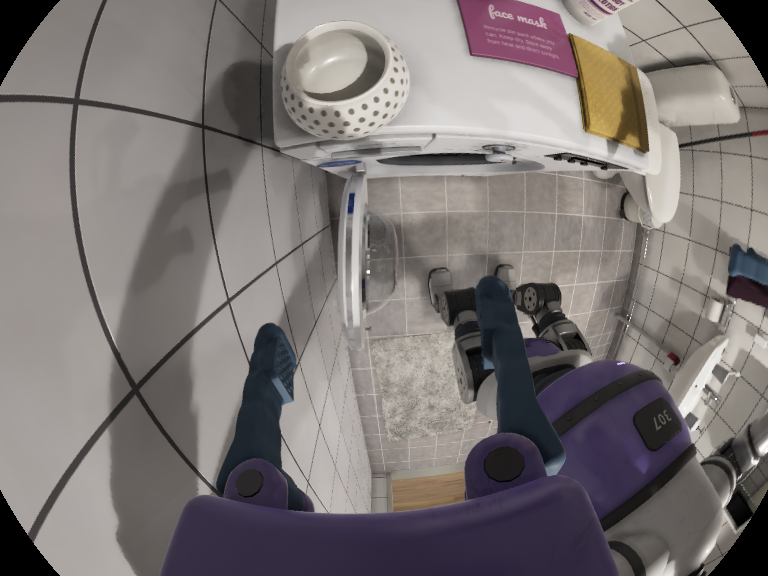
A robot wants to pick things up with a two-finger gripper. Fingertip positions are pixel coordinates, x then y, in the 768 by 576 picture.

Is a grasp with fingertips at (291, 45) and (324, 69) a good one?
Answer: Yes

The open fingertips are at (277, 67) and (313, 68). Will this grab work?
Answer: Yes

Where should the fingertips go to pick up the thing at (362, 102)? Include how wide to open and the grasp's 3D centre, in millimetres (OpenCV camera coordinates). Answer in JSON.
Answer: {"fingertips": [[370, 72], [415, 58]], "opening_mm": 46, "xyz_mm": [8, -207, 181]}

